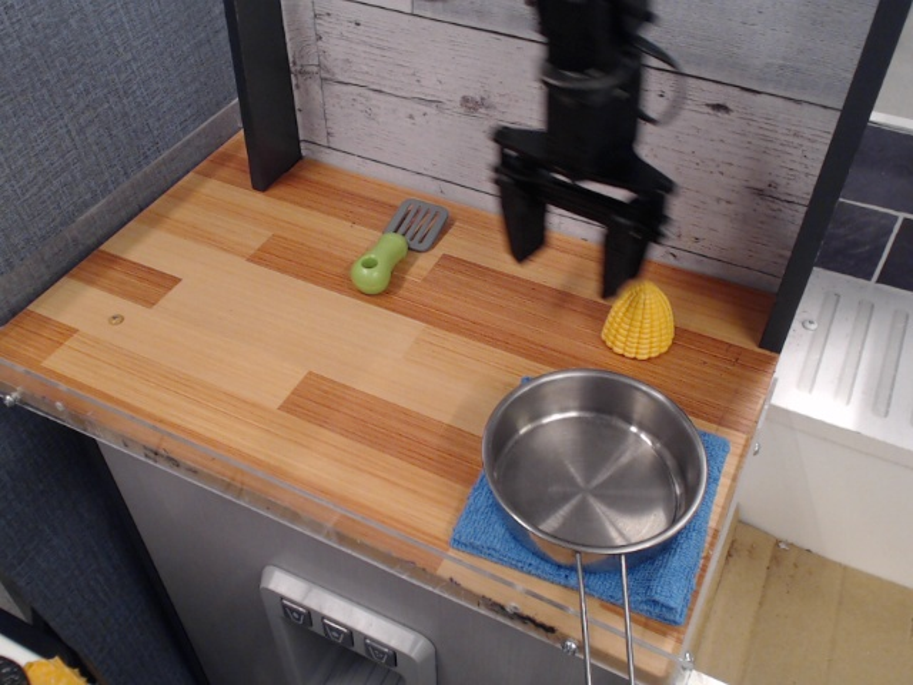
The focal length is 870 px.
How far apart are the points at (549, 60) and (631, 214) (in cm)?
8.0
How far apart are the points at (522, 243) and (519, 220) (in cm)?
1.6
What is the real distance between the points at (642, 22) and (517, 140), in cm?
8.7
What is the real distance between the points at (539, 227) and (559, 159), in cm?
6.4
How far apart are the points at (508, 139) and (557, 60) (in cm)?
6.2
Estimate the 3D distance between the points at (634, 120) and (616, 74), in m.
0.04
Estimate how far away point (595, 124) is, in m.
0.40
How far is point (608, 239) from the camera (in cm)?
42.1
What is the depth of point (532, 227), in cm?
47.3
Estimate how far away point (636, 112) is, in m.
0.42
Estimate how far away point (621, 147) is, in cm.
42.7
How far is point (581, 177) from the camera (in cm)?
41.7
